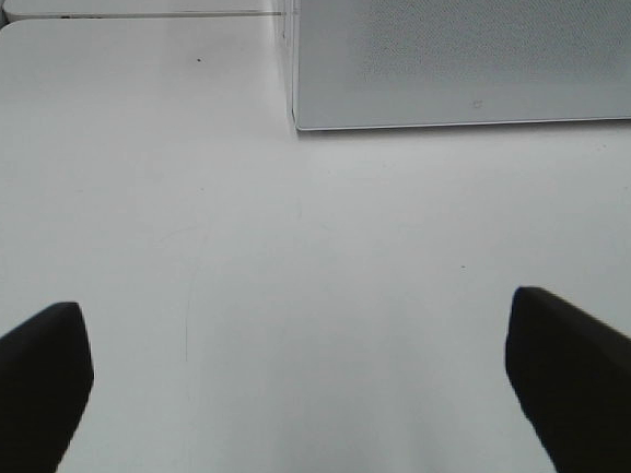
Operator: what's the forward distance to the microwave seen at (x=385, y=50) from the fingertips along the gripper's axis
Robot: Around 0.398 m.
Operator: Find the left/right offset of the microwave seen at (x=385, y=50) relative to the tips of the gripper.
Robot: 0.082 m right.
